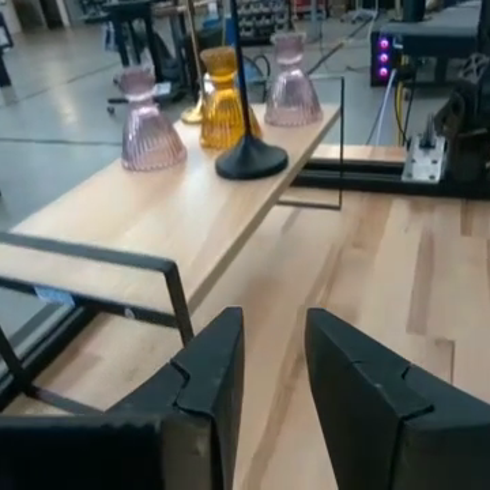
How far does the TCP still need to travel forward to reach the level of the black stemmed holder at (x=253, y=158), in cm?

30.7 cm

